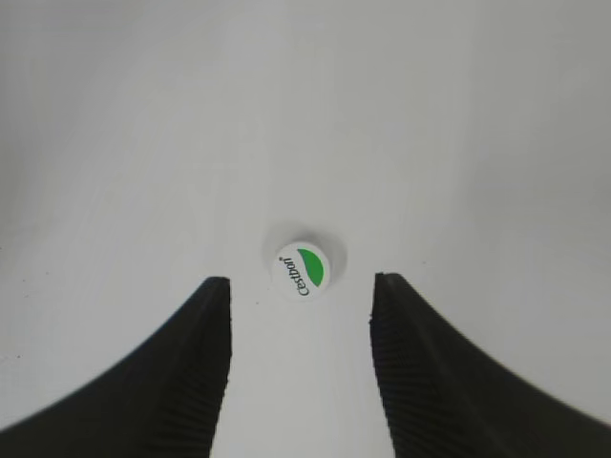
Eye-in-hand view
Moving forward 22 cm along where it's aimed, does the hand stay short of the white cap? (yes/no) no
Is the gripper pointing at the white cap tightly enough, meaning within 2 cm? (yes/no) no
